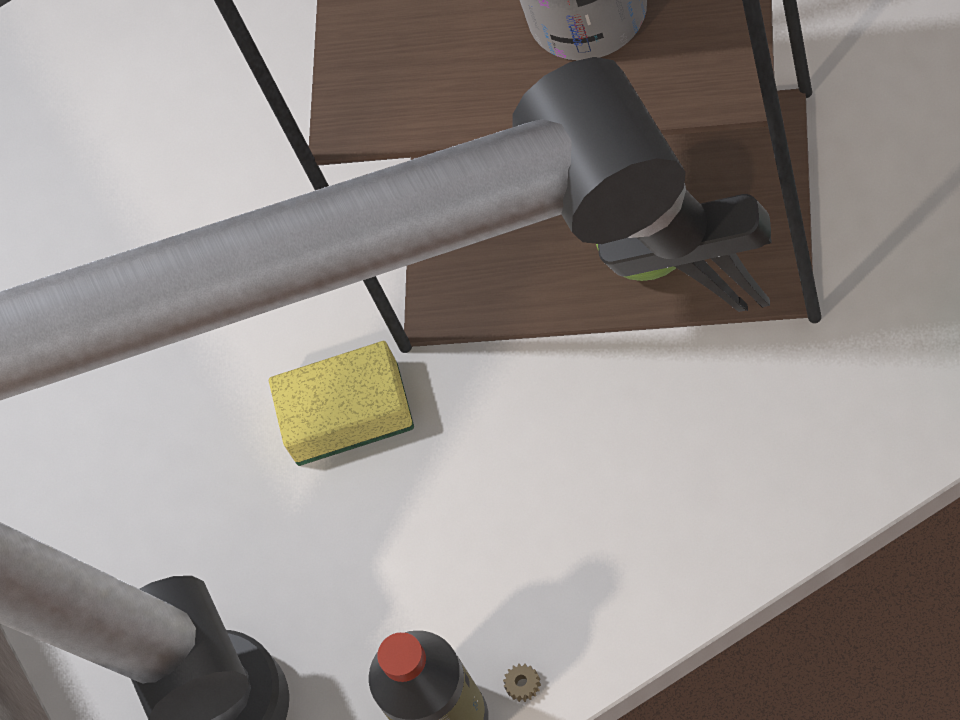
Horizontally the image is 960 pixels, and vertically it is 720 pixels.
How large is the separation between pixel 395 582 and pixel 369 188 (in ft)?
1.73

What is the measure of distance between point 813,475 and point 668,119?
0.32 m

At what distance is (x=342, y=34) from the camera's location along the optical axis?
176.1 cm

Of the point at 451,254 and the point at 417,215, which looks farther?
the point at 451,254

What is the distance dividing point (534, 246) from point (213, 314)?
1.996 feet

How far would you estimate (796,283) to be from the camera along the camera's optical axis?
1.92 metres

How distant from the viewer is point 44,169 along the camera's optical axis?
211.2cm

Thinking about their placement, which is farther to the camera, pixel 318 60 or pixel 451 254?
pixel 451 254

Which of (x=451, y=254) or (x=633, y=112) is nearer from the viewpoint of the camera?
(x=633, y=112)

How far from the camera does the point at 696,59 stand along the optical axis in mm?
1695

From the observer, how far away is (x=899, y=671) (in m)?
2.63

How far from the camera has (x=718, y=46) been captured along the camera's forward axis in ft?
5.57

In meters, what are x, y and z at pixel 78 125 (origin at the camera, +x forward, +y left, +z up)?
(2.124, 0.328, 0.192)

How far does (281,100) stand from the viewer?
1.65m

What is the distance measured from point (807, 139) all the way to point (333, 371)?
1.316ft

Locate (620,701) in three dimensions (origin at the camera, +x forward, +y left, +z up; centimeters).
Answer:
(181.7, -9.8, -23.9)

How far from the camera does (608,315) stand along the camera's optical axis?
1.94 metres

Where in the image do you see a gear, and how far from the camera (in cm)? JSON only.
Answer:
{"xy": [525, 689], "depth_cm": 182.4}
